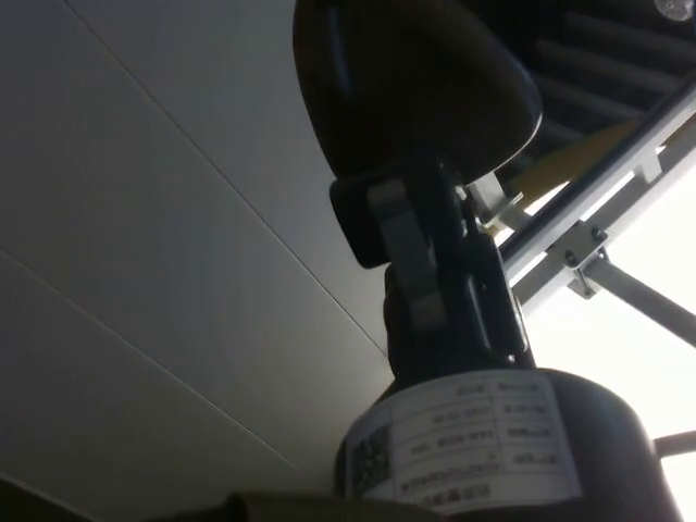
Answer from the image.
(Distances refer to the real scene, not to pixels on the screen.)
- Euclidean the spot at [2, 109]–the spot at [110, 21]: 0.26 metres
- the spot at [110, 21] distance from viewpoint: 1.25 metres
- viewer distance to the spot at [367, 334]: 1.91 metres
